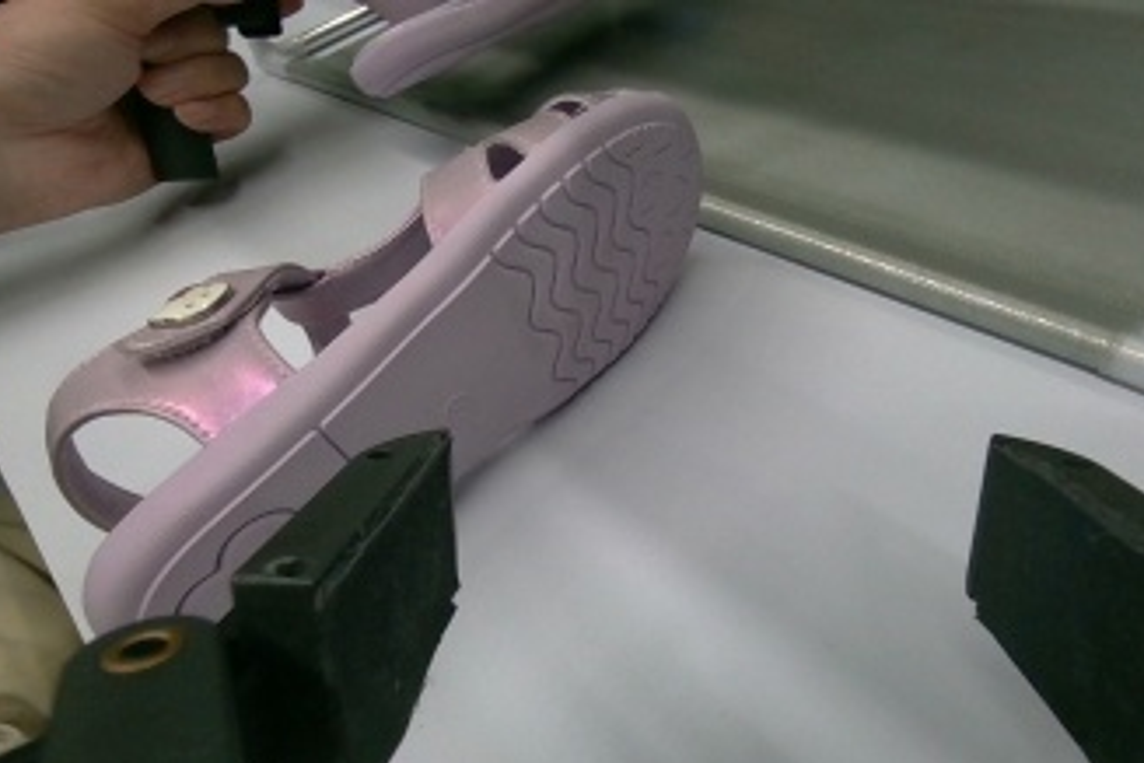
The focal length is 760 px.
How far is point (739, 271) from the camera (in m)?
0.235
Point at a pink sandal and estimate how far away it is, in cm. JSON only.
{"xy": [411, 43], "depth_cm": 27.5}
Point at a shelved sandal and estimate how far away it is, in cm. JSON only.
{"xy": [509, 292], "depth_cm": 16.5}
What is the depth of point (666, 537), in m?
0.176
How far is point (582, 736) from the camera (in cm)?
15.0
